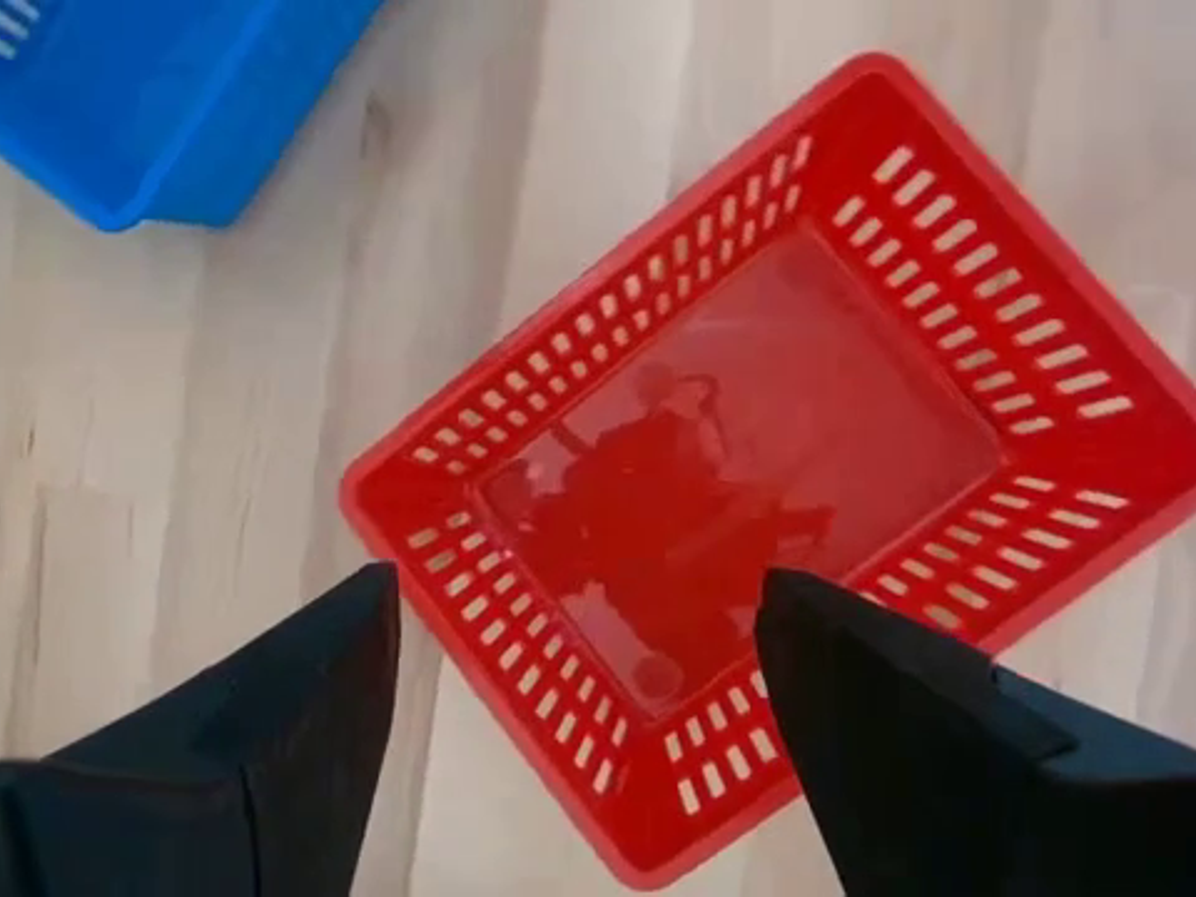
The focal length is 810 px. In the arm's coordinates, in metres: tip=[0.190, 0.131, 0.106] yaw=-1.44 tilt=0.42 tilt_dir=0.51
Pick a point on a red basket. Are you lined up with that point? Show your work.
Red basket: at (843, 387)
Where the gripper would land: (624, 535)
Gap right in the image ≈ 0.061 m
Gap up in the image ≈ 0.041 m
Image right, in the arm's axes = (cos(yaw), sin(yaw)) = (cos(-1.44), sin(-1.44)) = (0.130, -0.991)
Image up, in the arm's axes = (-sin(yaw), cos(yaw)) = (0.991, 0.130)
Move = gap right * image right + gap up * image up = 0.061 * (0.130, -0.991) + 0.041 * (0.991, 0.130) = (0.049, -0.055) m
Goal = tip + move = (0.190, 0.131) + (0.049, -0.055) = (0.239, 0.076) m
Length of the move = sqrt(0.049^2 + (-0.055)^2) = 0.074 m
Lined up (within 0.02 m)? 0.074 >= 0.02, so no
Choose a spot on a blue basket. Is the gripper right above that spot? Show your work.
Blue basket: at (138, 98)
Where the gripper would land: (624, 535)
Gap right in the image ≈ -0.152 m
Gap up in the image ≈ 0.135 m
Image right, in the arm's axes = (cos(yaw), sin(yaw)) = (cos(-1.44), sin(-1.44)) = (0.130, -0.991)
Image up, in the arm's axes = (-sin(yaw), cos(yaw)) = (0.991, 0.130)
Move = gap right * image right + gap up * image up = -0.152 * (0.130, -0.991) + 0.135 * (0.991, 0.130) = (0.114, 0.168) m
Goal = tip + move = (0.190, 0.131) + (0.114, 0.168) = (0.304, 0.299) m
Length of the move = sqrt(0.114^2 + 0.168^2) = 0.203 m
Lined up (within 0.02 m)? 0.203 >= 0.02, so no
